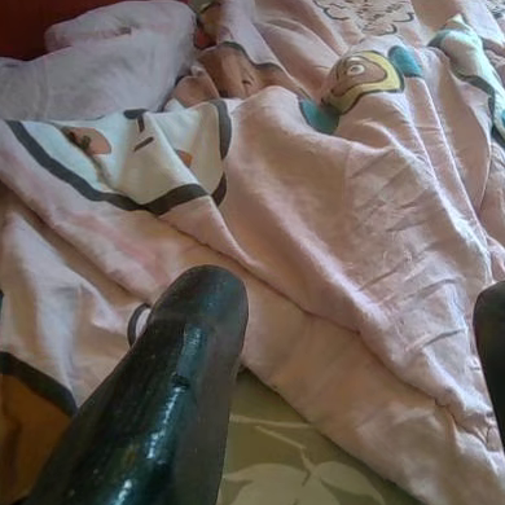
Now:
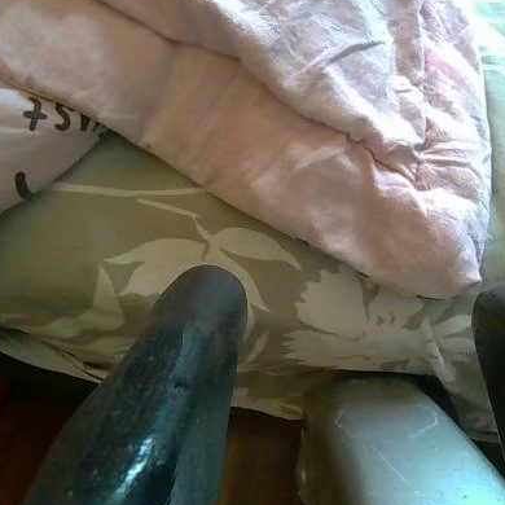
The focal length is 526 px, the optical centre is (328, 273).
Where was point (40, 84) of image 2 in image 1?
hidden
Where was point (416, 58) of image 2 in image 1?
hidden
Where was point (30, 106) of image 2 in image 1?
hidden
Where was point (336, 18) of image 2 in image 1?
[431, 313]
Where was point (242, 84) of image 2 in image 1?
[359, 352]
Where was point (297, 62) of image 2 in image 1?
[402, 342]
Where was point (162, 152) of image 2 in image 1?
[285, 393]
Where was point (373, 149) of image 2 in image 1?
[455, 413]
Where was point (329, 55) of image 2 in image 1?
[426, 339]
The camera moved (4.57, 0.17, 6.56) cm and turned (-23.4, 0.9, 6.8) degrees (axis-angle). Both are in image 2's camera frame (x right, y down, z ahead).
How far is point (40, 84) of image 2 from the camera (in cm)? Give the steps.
Same point in image 1: hidden, so can't triangulate
Estimated depth ≈ 20.9 cm
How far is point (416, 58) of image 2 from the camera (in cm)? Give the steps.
Same point in image 1: hidden, so can't triangulate
Estimated depth ≈ 24.0 cm
